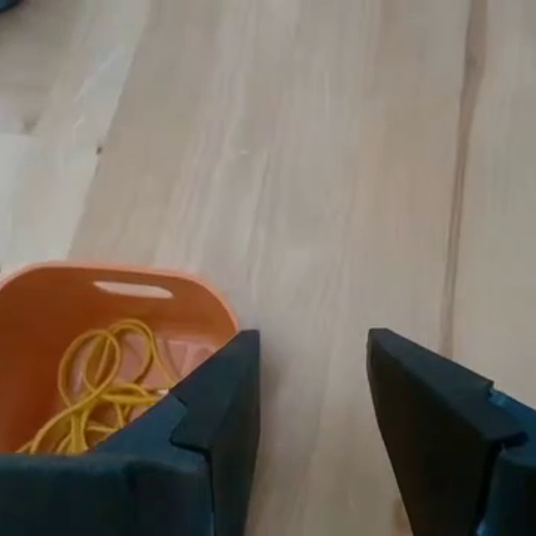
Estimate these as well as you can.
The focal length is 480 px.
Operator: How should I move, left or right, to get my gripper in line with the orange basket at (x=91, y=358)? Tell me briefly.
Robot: Left for the orange basket at (x=91, y=358).
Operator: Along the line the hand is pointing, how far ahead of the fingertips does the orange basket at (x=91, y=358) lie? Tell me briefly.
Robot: It's 0.100 m.
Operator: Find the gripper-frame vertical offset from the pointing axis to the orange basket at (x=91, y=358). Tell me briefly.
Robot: Offset is 0.058 m down.
